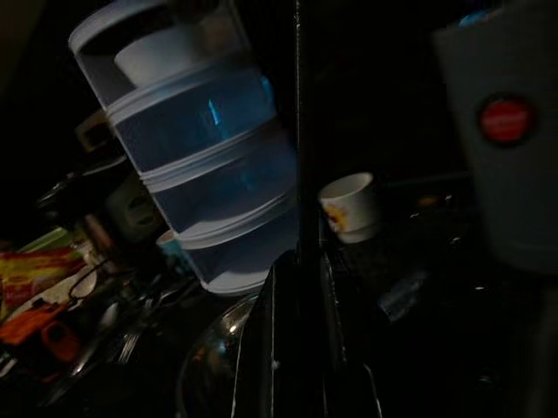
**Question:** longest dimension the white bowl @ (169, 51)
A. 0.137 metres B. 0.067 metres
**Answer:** A. 0.137 metres

